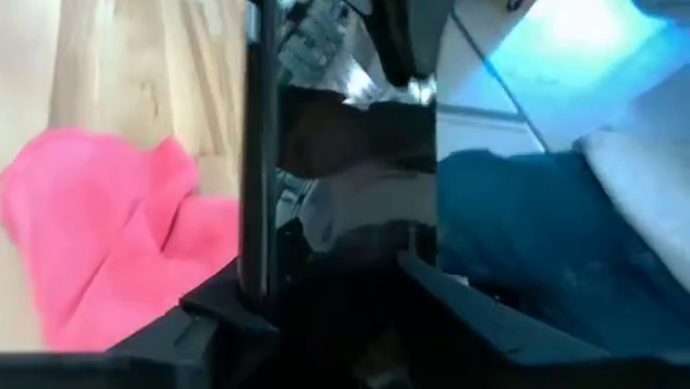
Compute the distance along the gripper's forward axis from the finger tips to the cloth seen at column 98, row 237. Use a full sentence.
The along-axis distance from the fingertips to the cloth seen at column 98, row 237 works out to 5.6in.

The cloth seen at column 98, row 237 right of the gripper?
No

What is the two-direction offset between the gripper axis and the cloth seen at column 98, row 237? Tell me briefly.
Shift 5.3in to the left and 2.1in down.

